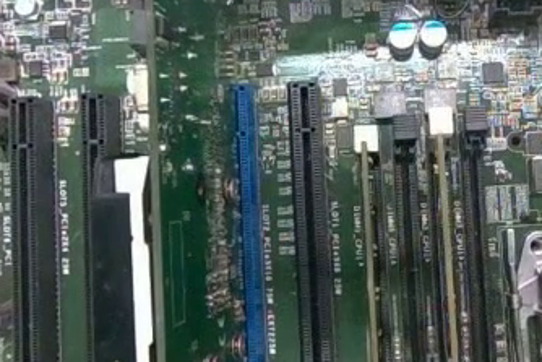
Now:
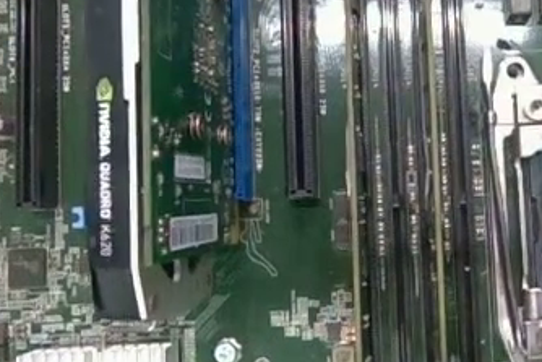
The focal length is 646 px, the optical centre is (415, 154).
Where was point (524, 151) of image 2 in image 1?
out of view
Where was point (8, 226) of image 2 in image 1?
out of view
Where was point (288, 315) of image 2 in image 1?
out of view
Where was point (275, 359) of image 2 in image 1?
out of view
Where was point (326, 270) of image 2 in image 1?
out of view
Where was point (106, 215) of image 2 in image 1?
out of view
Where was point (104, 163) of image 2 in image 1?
out of view
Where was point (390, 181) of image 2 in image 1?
out of view
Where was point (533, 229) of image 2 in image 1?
out of view
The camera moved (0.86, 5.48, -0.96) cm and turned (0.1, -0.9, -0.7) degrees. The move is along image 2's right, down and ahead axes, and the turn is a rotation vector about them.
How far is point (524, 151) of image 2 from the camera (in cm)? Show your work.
In image 1: out of view, so can't triangulate
Depth by eye ≈ 19.6 cm
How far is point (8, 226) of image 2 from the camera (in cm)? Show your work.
In image 1: out of view, so can't triangulate
Depth by eye ≈ 19.8 cm
